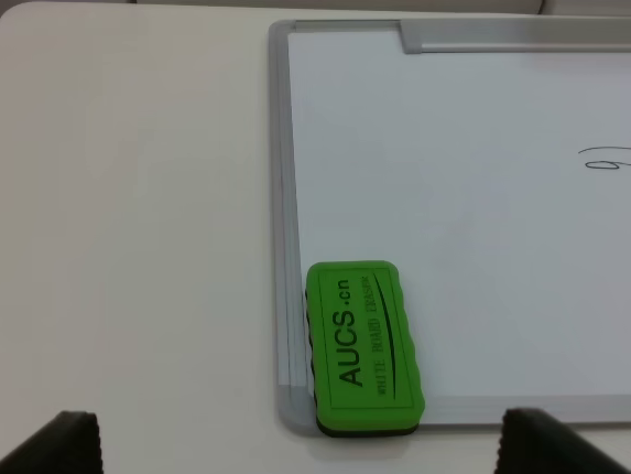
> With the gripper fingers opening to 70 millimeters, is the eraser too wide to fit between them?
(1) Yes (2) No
2
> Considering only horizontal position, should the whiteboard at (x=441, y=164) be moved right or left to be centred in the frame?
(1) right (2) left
2
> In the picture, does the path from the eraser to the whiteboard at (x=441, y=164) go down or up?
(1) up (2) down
1
